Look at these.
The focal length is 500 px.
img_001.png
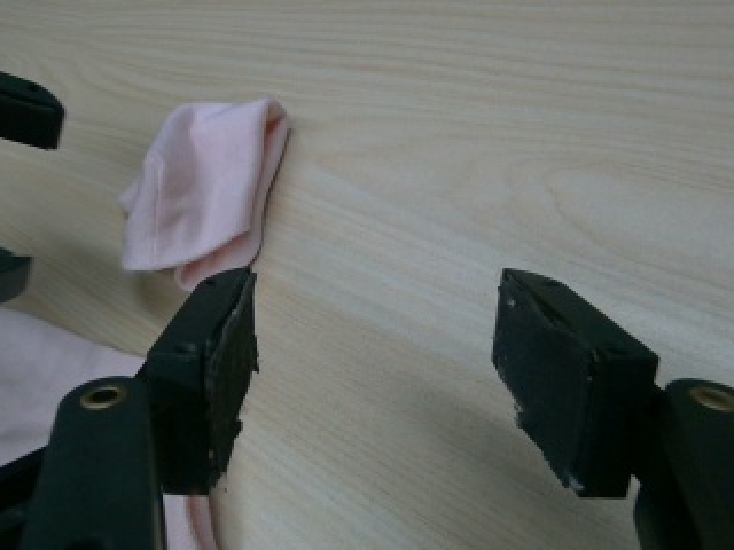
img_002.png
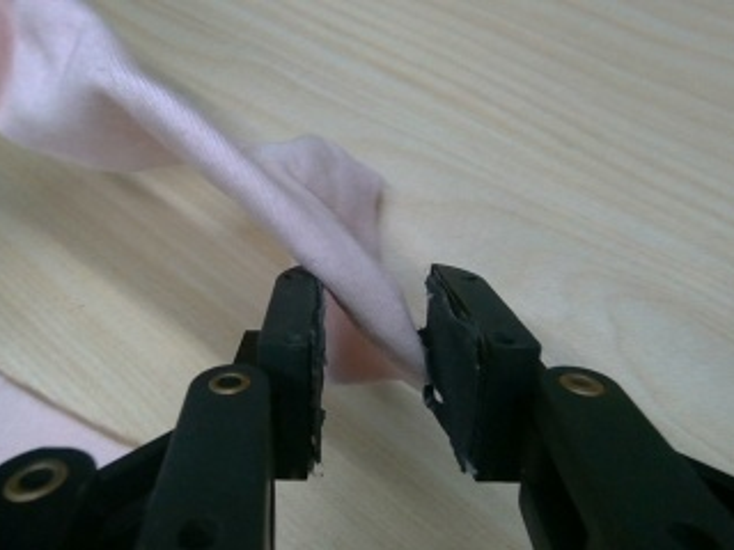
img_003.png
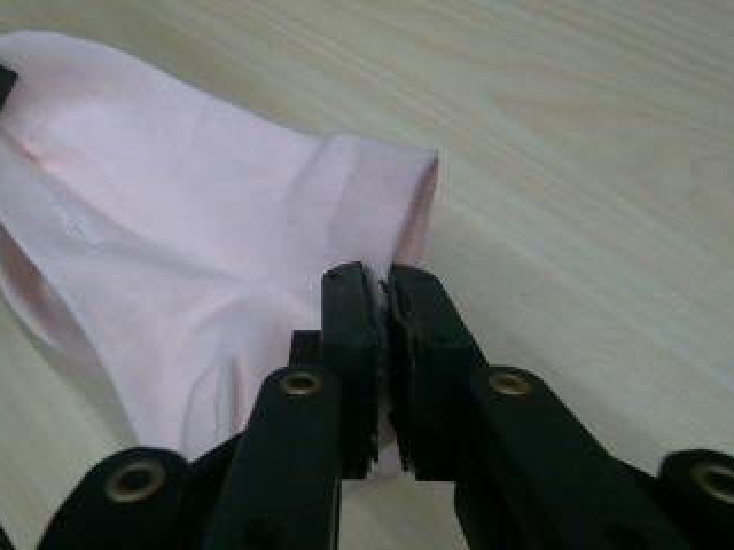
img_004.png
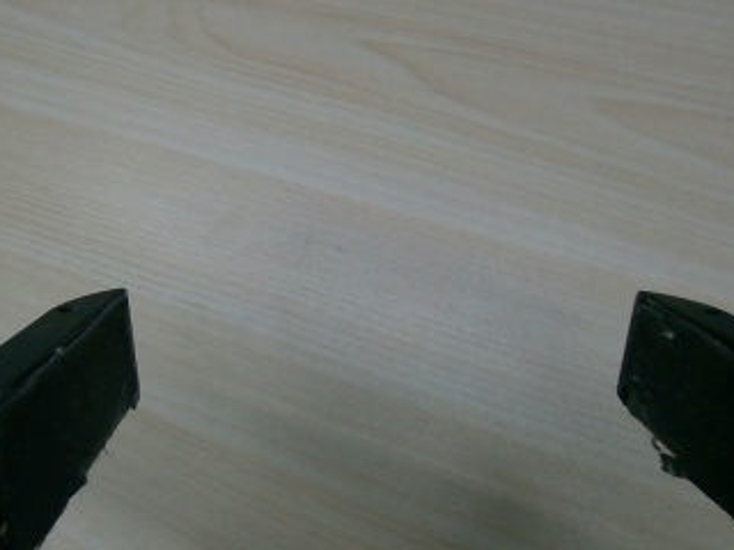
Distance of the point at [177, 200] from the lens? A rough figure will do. 160 millimetres
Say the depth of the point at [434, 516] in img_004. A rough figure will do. 122 millimetres
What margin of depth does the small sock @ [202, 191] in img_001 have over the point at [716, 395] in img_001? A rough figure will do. 125 millimetres
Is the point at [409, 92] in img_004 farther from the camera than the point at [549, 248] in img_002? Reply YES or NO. YES
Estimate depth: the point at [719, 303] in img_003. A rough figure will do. 167 millimetres
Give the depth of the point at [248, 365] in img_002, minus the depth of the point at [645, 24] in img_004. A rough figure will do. -123 millimetres
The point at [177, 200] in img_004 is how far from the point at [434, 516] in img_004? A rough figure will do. 121 millimetres
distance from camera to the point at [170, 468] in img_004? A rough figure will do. 125 millimetres
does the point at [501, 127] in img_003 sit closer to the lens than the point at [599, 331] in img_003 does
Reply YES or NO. NO
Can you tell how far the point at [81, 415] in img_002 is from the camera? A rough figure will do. 137 millimetres
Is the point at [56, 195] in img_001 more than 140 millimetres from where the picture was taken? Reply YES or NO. YES
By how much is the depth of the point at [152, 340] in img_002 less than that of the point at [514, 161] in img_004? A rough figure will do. 23 millimetres
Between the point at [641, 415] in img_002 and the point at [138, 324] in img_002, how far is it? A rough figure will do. 132 millimetres
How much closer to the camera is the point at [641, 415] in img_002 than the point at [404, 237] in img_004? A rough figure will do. 88 millimetres
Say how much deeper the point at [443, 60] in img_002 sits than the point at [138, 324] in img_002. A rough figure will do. 35 millimetres
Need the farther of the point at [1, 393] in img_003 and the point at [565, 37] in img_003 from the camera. the point at [565, 37] in img_003
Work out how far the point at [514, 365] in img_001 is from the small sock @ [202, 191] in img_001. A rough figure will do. 147 millimetres
